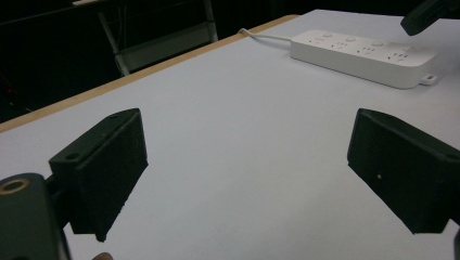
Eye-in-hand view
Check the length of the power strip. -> around 0.198 meters
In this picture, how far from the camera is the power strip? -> Close to 0.293 meters.
